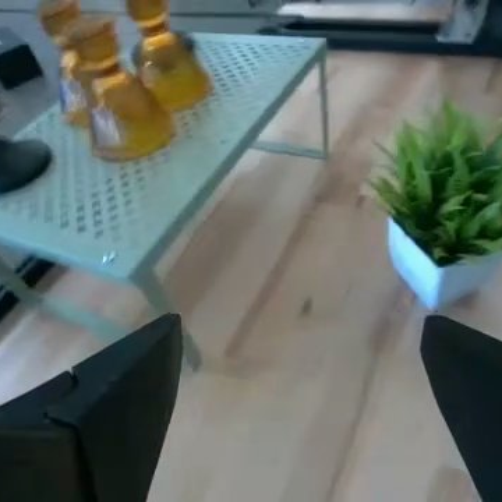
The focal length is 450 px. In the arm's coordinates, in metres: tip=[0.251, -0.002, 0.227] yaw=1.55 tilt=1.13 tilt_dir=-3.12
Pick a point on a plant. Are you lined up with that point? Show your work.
Plant: pixel (455, 191)
Where the gripper would land if it went straight down: below the image
Error right in the image ≈ 0.105 m
Error up in the image ≈ 0.169 m
Image right, in the arm's axes = (cos(yaw), sin(yaw)) = (cos(1.55), sin(1.55)) = (0.021, 1.000)
Image up, in the arm's axes = (-sin(yaw), cos(yaw)) = (-1.000, 0.021)
Move = error right × image right + error up × image up = 0.105 × (0.021, 1.000) + 0.169 × (-1.000, 0.021) = (-0.167, 0.109) m
Target = tip + move = (0.251, -0.002) + (-0.167, 0.109) = (0.084, 0.107) m
Distance to move = √((-0.167)² + 0.109²) = 0.199 m
Lined up (within 0.02 m)? 0.199 ≥ 0.02, so no
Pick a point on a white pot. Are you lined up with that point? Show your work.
White pot: pixel (448, 272)
Where the gripper would land if it went straight down: below the image
Error right in the image ≈ 0.108 m
Error up in the image ≈ 0.154 m
Image right, in the arm's axes = (cos(yaw), sin(yaw)) = (cos(1.55), sin(1.55)) = (0.021, 1.000)
Image up, in the arm's axes = (-sin(yaw), cos(yaw)) = (-1.000, 0.021)
Move = error right × image right + error up × image up = 0.108 × (0.021, 1.000) + 0.154 × (-1.000, 0.021) = (-0.152, 0.111) m
Target = tip + move = (0.251, -0.002) + (-0.152, 0.111) = (0.099, 0.109) m
Distance to move = √((-0.152)² + 0.111²) = 0.188 m
Lined up (within 0.02 m)? 0.188 ≥ 0.02, so no
